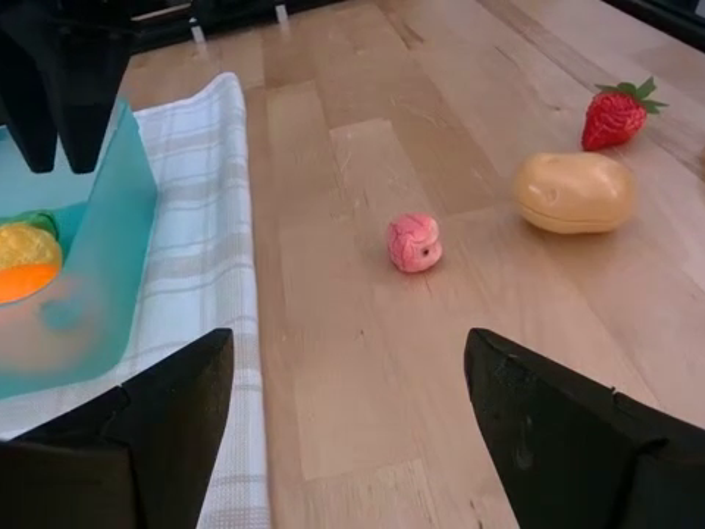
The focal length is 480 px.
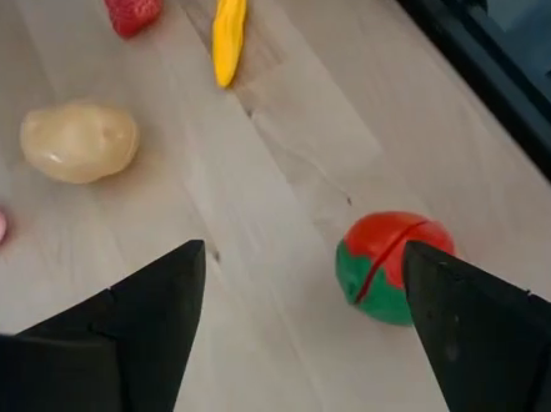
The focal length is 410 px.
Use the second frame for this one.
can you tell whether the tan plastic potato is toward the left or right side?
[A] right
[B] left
[B] left
